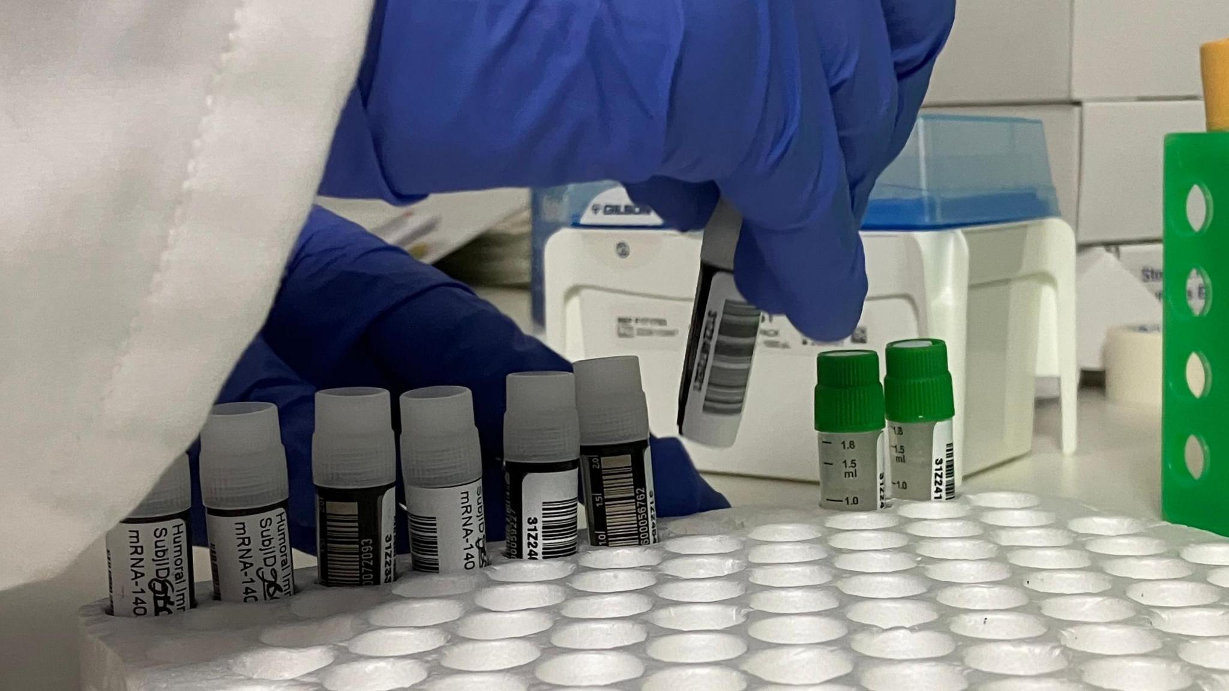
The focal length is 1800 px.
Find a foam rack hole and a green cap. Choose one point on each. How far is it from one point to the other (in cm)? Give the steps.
Foam rack hole: at (799, 664), depth ~ 28.1 cm
Green cap: at (918, 381), depth ~ 35.5 cm
Difference in the image plane ~ 5.3 cm
Depth difference = 35.5 - 28.1 = 7.4 cm
Straight-line distance = sqrt(difference in the image plane**2 + depth difference**2) = sqrt(5.3**2 + 7.4**2) = 9.1 cm
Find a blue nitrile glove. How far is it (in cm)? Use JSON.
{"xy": [401, 353], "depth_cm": 37.1}
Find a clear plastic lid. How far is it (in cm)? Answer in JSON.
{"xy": [966, 176], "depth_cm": 41.8}
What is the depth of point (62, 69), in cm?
25.0
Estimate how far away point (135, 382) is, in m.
0.256
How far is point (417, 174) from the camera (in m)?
0.298
